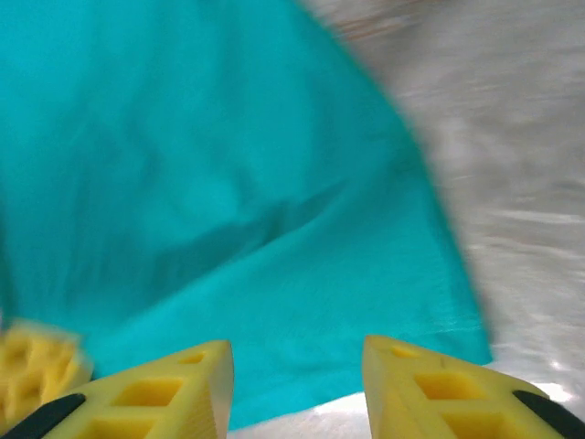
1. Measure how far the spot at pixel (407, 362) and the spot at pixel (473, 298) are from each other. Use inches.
~3.5in
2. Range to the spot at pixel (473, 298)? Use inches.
~5.8in
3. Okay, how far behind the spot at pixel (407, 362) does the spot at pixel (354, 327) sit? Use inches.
~4.0in
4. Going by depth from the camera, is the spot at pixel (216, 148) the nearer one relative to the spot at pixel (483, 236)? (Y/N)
N
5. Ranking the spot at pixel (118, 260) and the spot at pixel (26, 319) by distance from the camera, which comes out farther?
the spot at pixel (26, 319)
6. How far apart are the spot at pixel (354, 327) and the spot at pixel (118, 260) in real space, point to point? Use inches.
~7.6in
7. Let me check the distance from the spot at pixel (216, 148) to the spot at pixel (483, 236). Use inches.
~5.9in
